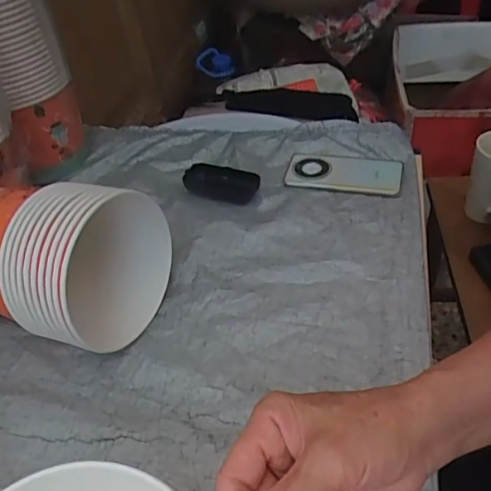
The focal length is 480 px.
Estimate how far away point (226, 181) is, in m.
0.685
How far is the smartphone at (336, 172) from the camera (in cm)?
70.1
